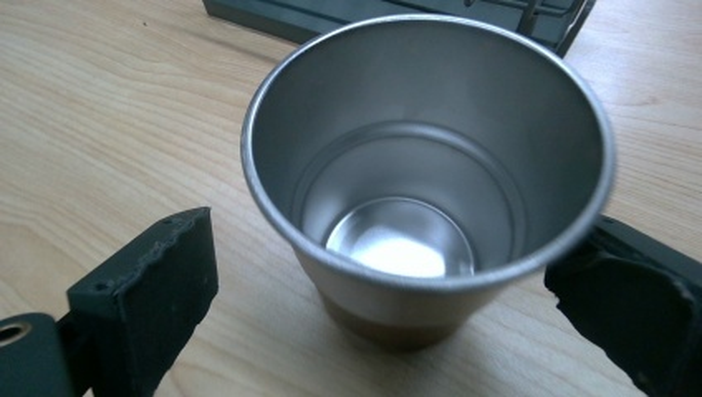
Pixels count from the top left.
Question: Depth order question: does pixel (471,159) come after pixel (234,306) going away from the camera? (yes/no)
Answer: No.

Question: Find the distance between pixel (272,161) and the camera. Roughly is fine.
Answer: 10cm.

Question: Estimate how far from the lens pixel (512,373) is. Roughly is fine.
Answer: 13cm.

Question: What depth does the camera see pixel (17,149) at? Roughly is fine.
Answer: 20cm.

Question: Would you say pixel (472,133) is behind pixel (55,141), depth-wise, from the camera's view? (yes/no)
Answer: No.

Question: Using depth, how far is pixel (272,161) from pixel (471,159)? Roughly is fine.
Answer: 7cm.

